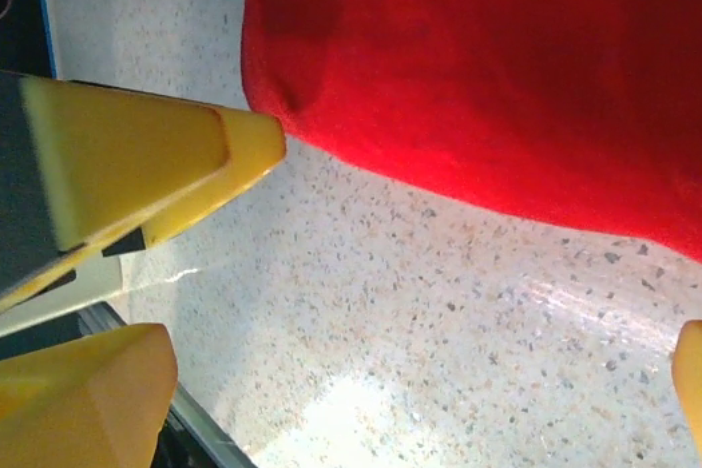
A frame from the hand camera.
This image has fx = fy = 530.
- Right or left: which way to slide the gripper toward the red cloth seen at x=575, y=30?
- Right.
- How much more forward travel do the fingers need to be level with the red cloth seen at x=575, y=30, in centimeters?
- 5.2 centimeters.
